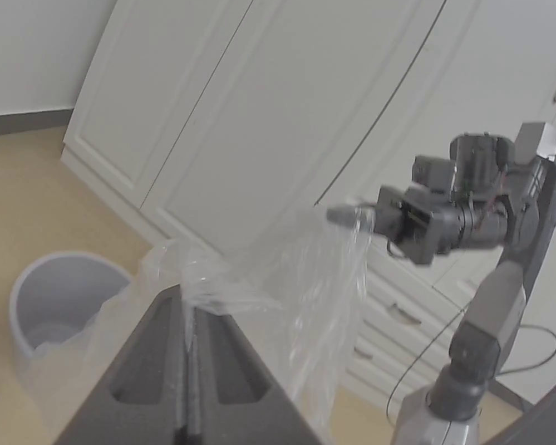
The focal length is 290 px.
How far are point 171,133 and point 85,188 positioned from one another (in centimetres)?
42.1

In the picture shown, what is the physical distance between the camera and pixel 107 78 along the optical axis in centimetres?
68.6

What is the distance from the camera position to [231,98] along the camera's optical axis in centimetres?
67.1

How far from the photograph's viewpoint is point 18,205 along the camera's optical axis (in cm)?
60.4

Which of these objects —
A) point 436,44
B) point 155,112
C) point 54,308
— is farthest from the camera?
point 155,112

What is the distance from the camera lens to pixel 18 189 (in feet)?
2.085

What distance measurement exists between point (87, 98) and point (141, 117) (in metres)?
0.232

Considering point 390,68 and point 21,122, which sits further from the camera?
point 21,122

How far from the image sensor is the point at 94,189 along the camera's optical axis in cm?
85.9

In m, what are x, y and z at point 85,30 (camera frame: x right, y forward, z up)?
(-0.680, 0.728, 0.691)

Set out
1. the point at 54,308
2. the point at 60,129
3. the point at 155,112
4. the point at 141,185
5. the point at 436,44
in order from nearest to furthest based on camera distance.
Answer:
1. the point at 54,308
2. the point at 436,44
3. the point at 155,112
4. the point at 141,185
5. the point at 60,129

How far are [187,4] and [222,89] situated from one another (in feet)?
0.845

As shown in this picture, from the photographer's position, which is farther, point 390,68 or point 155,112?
point 155,112

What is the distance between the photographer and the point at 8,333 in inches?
16.49

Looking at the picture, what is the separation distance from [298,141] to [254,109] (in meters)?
0.134

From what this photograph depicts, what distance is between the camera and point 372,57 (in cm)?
59.2

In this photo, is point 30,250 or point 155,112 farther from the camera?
point 155,112

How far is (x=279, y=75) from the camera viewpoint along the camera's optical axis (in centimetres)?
63.5

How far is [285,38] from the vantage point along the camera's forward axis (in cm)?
59.7

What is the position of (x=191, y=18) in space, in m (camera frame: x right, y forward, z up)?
(-0.197, 0.593, 0.521)

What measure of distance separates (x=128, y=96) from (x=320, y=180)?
592mm

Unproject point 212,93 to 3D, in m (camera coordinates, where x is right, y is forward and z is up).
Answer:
(-0.156, 0.671, 0.324)

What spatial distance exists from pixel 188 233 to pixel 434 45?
2.649 feet
